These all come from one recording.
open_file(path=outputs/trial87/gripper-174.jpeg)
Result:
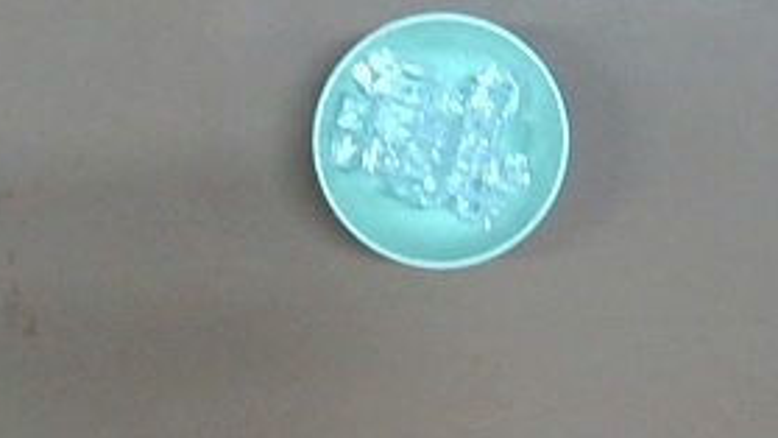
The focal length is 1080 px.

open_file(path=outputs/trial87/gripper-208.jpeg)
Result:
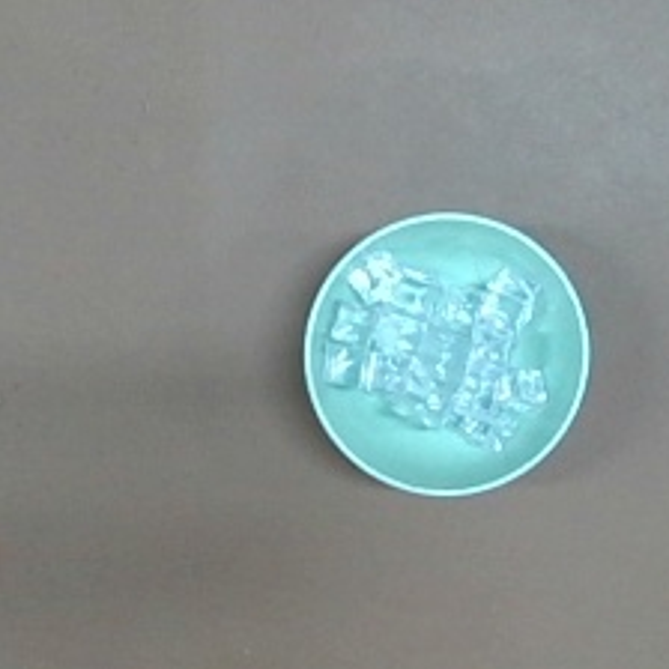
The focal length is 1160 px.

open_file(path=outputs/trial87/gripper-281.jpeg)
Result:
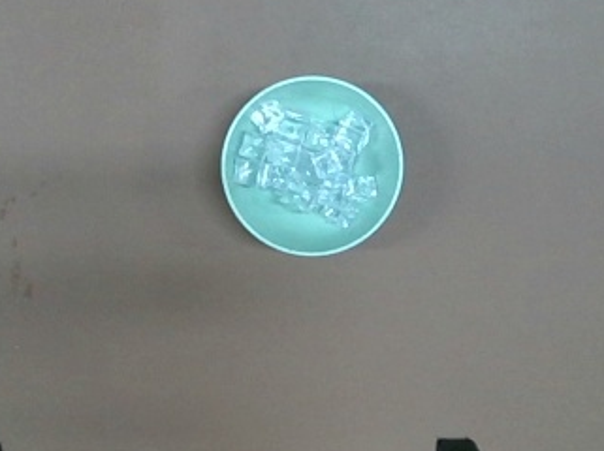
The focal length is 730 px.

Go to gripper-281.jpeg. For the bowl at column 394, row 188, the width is 13.6 centimetres.
